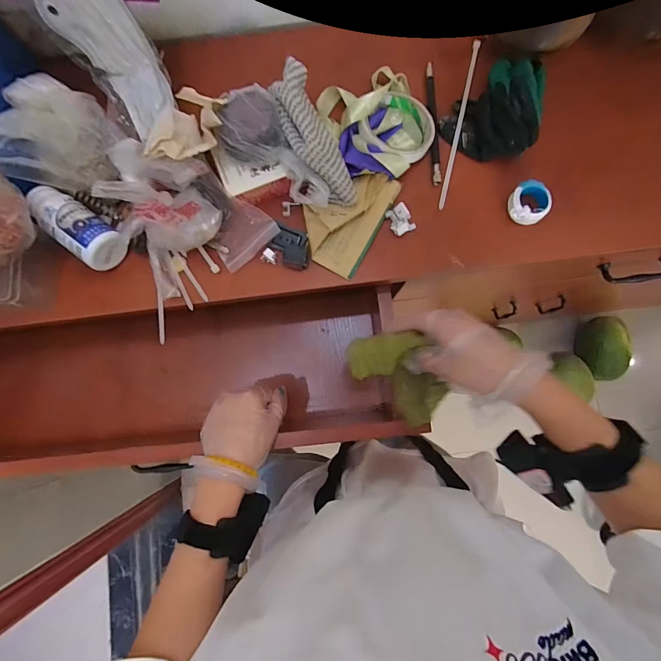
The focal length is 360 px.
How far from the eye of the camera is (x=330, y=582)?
0.264 m

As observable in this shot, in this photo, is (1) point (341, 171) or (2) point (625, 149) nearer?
(1) point (341, 171)

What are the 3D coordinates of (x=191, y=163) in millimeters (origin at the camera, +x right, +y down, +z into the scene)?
(-142, -171, 373)

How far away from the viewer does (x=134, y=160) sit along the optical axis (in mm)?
375

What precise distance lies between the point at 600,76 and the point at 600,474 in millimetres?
664

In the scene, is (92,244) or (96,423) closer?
(92,244)

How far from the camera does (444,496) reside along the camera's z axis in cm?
33.2

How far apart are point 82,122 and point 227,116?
0.519 ft

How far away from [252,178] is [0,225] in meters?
0.248

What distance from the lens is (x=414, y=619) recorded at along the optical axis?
21.3 cm

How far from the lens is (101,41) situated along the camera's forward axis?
0.386 m

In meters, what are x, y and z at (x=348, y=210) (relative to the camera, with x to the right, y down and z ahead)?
(0.021, -0.136, 0.412)

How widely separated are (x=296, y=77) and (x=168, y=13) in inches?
9.17

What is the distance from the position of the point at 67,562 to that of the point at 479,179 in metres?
1.029

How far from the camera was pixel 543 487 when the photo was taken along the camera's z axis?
1.053ft

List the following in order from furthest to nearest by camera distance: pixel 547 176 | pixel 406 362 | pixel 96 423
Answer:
pixel 547 176 → pixel 96 423 → pixel 406 362

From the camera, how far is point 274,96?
380 mm

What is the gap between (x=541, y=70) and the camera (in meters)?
0.447

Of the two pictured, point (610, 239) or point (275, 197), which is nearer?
point (275, 197)

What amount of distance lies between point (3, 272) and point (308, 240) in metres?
0.321

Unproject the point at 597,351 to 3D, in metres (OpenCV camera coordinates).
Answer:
(1.004, 0.080, 1.369)

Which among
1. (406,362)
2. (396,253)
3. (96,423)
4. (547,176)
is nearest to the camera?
(406,362)

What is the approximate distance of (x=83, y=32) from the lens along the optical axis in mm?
376
